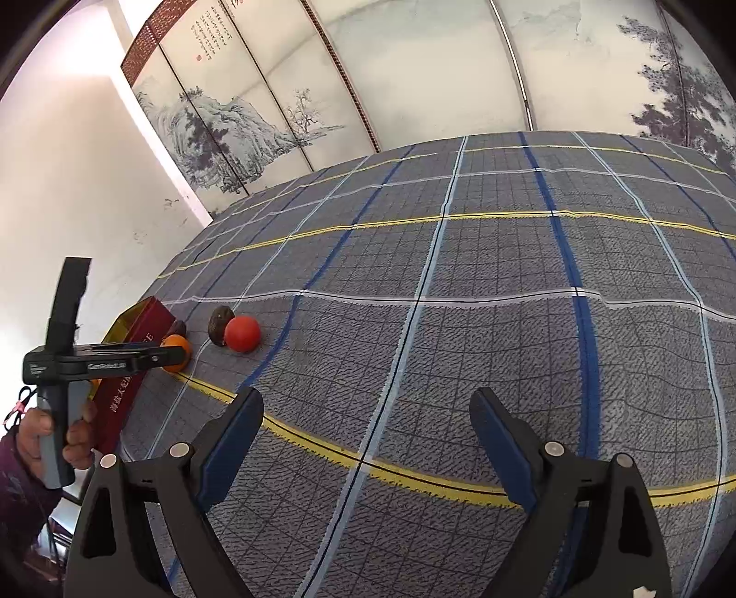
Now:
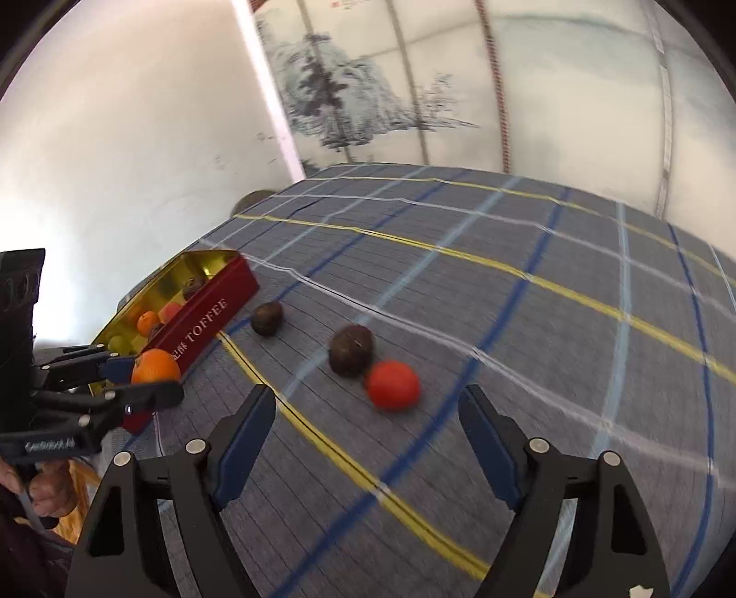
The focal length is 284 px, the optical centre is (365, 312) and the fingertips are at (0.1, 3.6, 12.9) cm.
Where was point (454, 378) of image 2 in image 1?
[287, 315]
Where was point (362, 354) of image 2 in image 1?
[225, 323]
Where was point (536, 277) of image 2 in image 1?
[360, 224]
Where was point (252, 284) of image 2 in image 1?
[169, 318]
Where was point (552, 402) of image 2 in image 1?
[363, 302]
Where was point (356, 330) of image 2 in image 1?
[220, 309]
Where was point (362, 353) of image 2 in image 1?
[225, 322]
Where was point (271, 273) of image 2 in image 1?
[182, 306]
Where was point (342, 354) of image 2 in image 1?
[213, 329]
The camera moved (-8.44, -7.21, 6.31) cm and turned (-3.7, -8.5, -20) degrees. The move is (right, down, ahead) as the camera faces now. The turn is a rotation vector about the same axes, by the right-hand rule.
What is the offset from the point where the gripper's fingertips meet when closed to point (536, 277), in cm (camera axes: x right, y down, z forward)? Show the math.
Same point in image 1: (360, 224)
Lens distortion: too large to triangulate
Estimated depth ≈ 23.0 cm
Right of the camera ≈ 16.0 cm
Down from the camera ≈ -3.3 cm
From the fingertips = (right, down, depth) − fingertips = (16.0, -3.3, 23.0) − (0.1, 3.6, 12.9) = (15.9, -6.9, 10.1) cm
Between the fingers? no
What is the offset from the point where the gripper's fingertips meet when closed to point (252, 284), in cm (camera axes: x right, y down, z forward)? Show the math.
Same point in image 1: (169, 318)
Lens distortion: too large to triangulate
Estimated depth ≈ 31.1 cm
Right of the camera ≈ -13.2 cm
Down from the camera ≈ -3.3 cm
From the fingertips = (right, down, depth) − fingertips = (-13.2, -3.3, 31.1) − (0.1, 3.6, 12.9) = (-13.3, -6.9, 18.2) cm
Between the fingers? no
